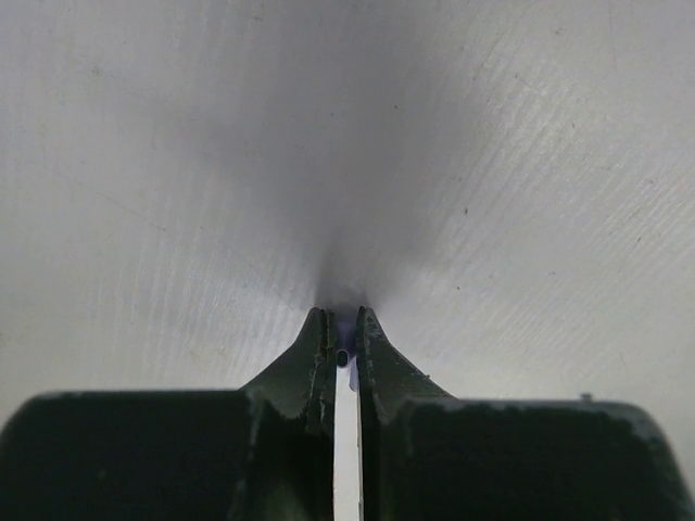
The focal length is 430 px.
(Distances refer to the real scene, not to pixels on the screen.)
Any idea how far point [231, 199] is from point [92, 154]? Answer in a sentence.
They're about 4.3 cm apart.
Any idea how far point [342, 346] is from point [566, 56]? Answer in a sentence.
They're about 9.2 cm apart.
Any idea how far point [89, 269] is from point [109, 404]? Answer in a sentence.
They're about 13.4 cm apart.
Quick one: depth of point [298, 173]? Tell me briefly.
About 12.6 cm from the camera.
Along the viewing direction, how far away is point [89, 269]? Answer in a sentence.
It's 14.7 cm away.
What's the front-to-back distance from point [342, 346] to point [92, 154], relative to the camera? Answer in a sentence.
It's 2.2 cm farther away.
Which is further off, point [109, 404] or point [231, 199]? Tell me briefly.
Point [231, 199].
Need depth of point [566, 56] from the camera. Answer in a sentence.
I'd estimate 10.7 cm.
